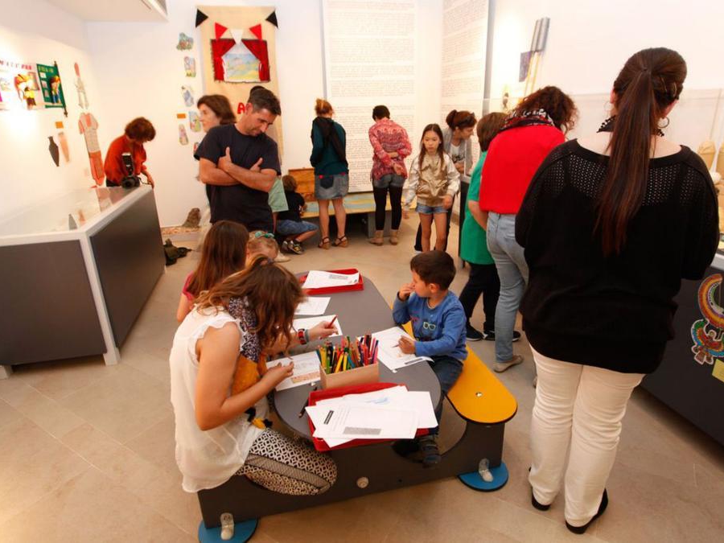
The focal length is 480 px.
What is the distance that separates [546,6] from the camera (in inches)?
171

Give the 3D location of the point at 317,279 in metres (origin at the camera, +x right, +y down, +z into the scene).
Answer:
(-0.25, 0.05, 2.71)

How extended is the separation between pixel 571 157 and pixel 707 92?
210 cm

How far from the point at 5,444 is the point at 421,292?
7.22 ft

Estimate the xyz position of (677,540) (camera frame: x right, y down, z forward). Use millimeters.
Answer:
(1182, 1009, 1783)

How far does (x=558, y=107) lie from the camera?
7.56 ft

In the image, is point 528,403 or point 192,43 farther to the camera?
point 192,43

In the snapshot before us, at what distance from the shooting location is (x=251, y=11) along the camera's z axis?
6026 millimetres

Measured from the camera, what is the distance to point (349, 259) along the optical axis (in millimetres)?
5118

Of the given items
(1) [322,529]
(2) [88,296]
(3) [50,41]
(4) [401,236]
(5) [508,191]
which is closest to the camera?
(1) [322,529]

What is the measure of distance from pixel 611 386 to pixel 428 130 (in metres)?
3.24

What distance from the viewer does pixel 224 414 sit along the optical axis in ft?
4.89

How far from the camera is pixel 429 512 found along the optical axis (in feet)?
6.28

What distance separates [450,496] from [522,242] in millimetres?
1123

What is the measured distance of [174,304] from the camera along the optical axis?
13.2 feet

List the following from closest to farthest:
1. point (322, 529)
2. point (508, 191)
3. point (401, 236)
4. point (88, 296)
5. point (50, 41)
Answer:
point (322, 529) < point (508, 191) < point (88, 296) < point (50, 41) < point (401, 236)

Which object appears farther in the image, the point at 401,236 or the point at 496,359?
the point at 401,236

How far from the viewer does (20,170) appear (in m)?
3.54

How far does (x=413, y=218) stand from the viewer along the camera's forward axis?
22.1 ft

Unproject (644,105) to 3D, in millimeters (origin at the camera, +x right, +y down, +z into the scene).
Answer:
(743, -436, 1252)

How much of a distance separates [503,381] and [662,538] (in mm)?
1123

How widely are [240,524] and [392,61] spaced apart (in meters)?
6.16

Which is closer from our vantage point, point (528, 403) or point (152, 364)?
point (528, 403)
